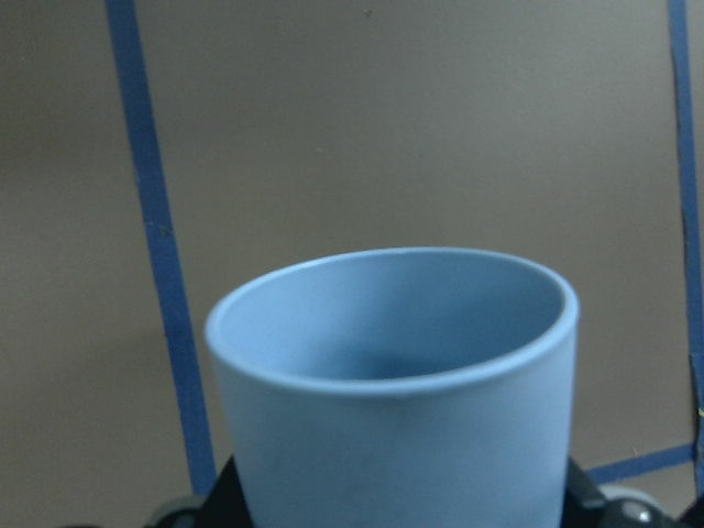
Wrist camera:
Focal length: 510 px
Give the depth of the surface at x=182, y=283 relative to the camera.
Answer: Around 0.197 meters.
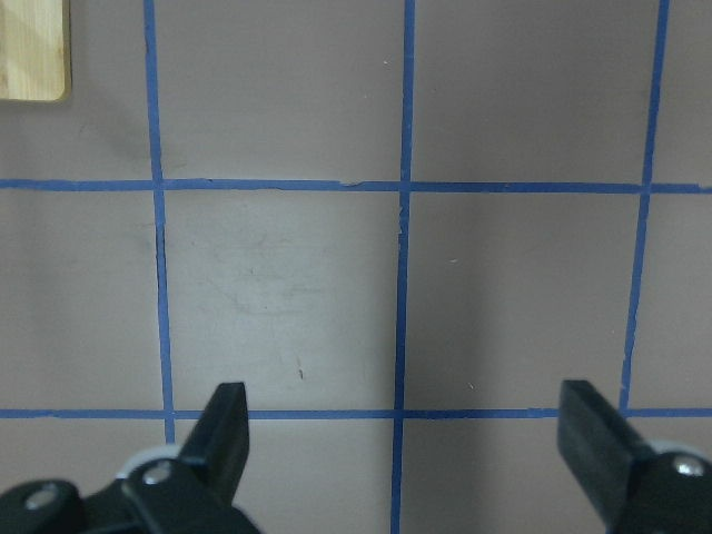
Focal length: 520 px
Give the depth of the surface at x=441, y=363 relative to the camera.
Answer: Around 0.536 meters.
